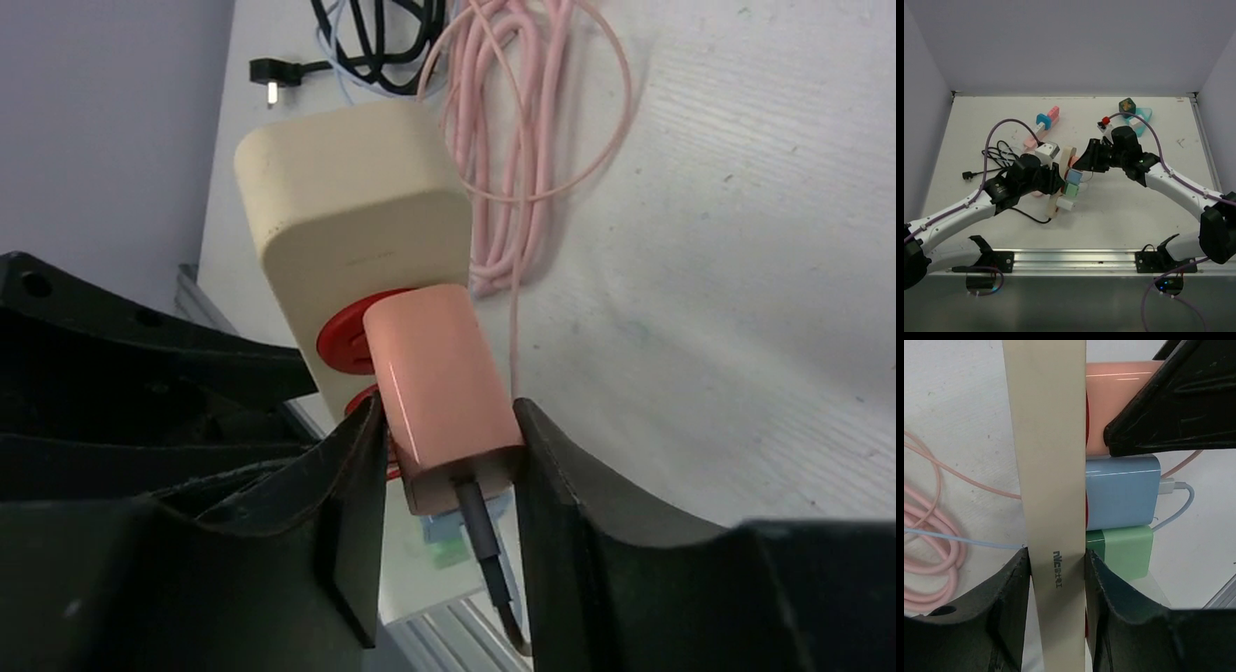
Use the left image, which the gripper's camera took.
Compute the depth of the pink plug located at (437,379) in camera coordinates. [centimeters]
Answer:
11.9 cm
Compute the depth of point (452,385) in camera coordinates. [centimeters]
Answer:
11.9 cm
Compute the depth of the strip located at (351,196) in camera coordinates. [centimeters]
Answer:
10.1 cm
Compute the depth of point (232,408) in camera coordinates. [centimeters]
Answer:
22.7 cm
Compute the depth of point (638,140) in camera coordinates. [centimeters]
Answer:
27.2 cm
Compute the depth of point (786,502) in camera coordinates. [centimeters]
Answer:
23.8 cm
